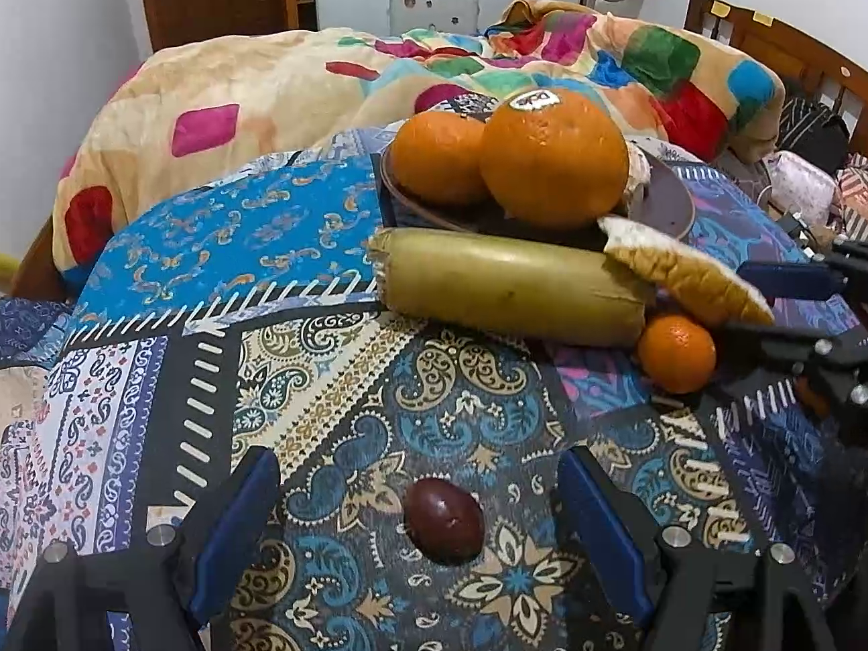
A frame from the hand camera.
Operator: how wide the long yellow-green fruit is?
Options: 5.1cm | 7.2cm | 2.5cm | 3.6cm
Robot: 3.6cm
Operator: What's the range from the camera to the patchwork cloth at x=200, y=110?
Options: 24.9cm | 42.9cm
Robot: 42.9cm
Operator: So how far away from us is the long yellow-green fruit in this picture?
Options: 8.4cm | 14.7cm
Robot: 14.7cm
